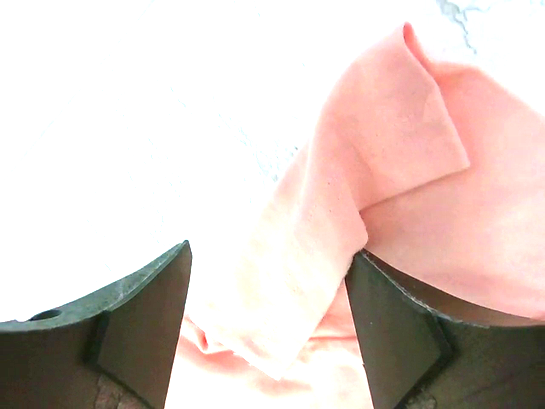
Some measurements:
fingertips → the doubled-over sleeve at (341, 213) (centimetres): 3.7
